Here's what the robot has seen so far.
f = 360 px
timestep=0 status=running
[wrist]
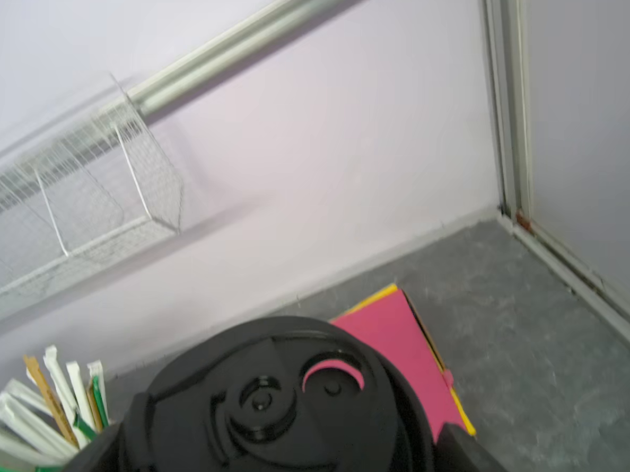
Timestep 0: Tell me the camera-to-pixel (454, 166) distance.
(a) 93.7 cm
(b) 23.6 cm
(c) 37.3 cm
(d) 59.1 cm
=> (d) 59.1 cm
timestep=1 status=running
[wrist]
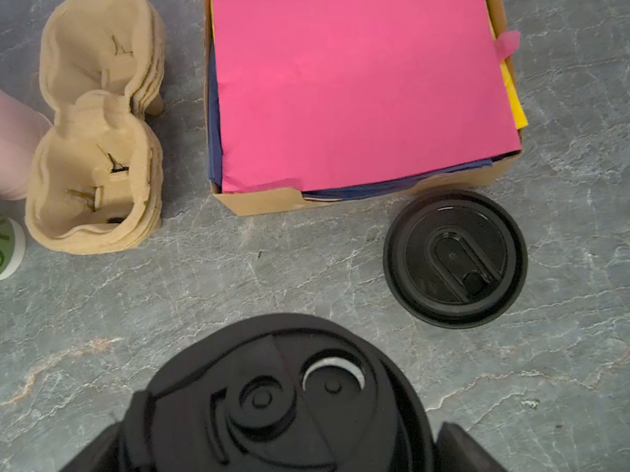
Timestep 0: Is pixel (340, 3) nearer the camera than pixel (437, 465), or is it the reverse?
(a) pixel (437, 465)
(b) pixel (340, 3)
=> (a) pixel (437, 465)
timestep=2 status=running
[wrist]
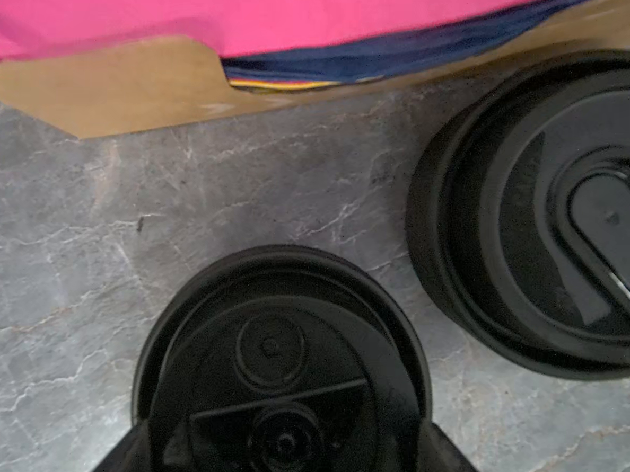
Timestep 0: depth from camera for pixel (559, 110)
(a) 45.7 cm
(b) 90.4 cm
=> (a) 45.7 cm
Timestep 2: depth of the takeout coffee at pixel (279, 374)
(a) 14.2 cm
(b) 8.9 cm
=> (b) 8.9 cm
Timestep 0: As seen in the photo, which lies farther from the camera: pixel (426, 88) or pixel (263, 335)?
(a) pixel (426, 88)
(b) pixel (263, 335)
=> (a) pixel (426, 88)
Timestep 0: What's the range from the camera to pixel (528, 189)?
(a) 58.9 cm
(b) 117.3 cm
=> (a) 58.9 cm
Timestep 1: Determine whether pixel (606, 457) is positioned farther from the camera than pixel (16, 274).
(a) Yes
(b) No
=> (b) No
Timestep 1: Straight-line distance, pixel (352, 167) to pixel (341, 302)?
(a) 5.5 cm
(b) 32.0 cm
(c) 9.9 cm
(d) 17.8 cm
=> (c) 9.9 cm
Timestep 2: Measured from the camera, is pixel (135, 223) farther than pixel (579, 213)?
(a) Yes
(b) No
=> (a) Yes
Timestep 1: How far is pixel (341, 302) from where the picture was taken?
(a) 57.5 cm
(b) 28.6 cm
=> (b) 28.6 cm
